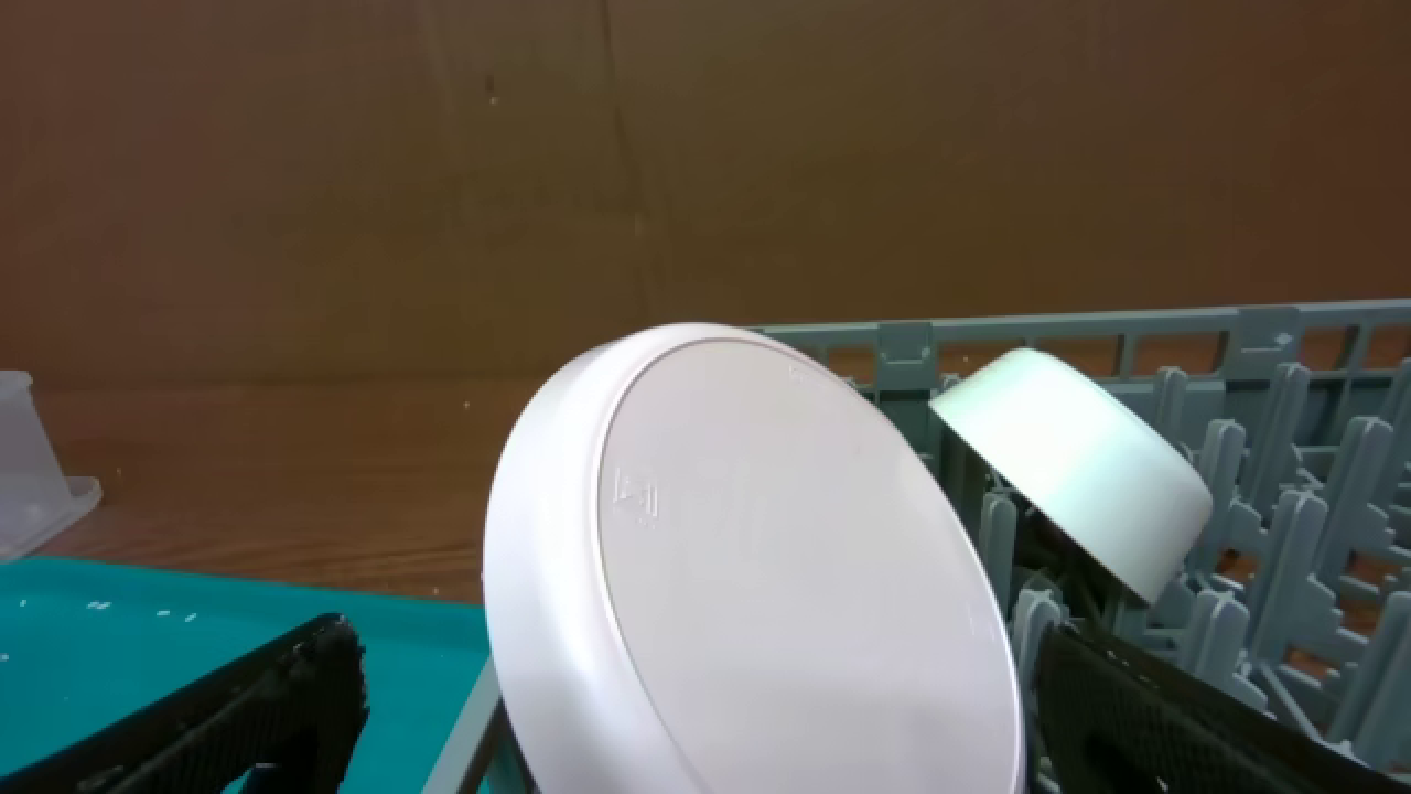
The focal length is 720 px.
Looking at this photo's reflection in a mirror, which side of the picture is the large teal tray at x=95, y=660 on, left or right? right
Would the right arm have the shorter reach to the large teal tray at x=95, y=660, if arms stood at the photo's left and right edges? no
